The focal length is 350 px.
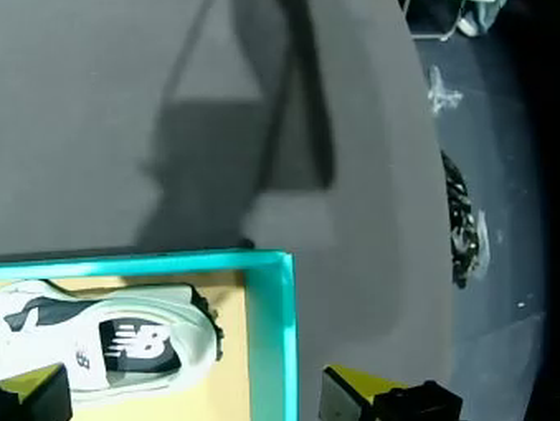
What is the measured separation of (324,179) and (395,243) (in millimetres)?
119

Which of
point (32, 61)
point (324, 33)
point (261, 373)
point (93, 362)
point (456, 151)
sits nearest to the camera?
point (93, 362)

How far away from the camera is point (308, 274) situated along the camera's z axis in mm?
375

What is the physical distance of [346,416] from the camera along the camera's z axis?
0.087m

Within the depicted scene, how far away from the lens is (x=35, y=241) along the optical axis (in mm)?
297

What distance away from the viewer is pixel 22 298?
244mm

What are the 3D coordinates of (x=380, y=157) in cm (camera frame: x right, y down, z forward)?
(12.5, -6.6, 41.7)

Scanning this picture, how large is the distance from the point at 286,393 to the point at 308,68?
0.351m

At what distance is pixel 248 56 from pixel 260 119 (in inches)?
3.20

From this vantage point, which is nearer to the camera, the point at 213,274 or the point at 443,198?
the point at 213,274

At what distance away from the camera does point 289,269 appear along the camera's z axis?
225mm

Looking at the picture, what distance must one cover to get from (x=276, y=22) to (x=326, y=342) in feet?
1.277

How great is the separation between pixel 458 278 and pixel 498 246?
1.124 feet

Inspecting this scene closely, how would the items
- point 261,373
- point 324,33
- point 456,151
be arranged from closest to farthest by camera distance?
point 261,373
point 324,33
point 456,151

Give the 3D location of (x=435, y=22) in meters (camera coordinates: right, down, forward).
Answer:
(0.881, -1.014, 1.561)

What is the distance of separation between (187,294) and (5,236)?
0.692 feet

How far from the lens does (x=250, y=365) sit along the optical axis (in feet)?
1.100

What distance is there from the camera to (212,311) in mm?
337

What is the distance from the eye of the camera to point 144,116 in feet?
1.125

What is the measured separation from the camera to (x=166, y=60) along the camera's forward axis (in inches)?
14.00

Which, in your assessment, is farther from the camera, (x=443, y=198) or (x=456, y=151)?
(x=456, y=151)

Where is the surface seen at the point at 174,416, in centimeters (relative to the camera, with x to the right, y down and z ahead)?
(-10.5, 21.9, 31.2)

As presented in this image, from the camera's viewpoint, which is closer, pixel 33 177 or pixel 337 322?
pixel 33 177
